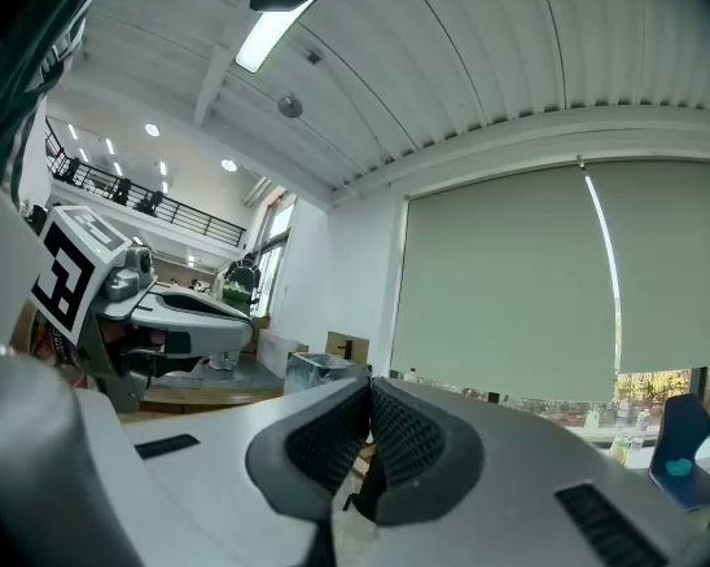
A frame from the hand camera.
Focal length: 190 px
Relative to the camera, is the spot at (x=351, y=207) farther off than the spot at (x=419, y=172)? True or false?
true
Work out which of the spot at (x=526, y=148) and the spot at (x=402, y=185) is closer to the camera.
the spot at (x=526, y=148)
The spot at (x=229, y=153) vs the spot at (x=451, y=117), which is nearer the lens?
the spot at (x=451, y=117)
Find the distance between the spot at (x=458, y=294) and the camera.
1.56m
